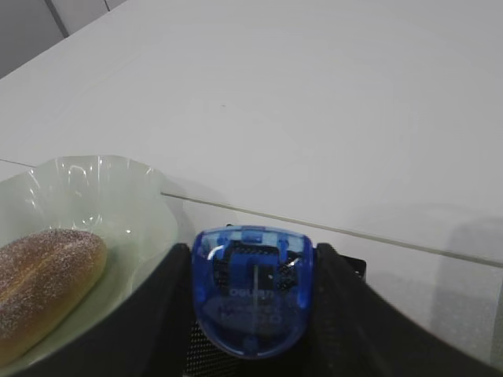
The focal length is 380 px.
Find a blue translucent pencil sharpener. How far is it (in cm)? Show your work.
Position in the image: (252, 271)
Edges: (252, 226), (252, 358)
Apparent span = 358 − 226 = 132 px
Actual span ≈ 3.7 cm
Distance from the camera = focal length × actual span ÷ apparent span = 380 × 3.7 ÷ 132 = 10.7 cm
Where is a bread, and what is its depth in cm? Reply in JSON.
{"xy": [49, 267], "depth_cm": 26.5}
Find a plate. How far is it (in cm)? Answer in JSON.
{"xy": [105, 195], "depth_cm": 35.8}
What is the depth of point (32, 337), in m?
0.264
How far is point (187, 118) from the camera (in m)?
0.489
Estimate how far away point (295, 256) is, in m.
0.109
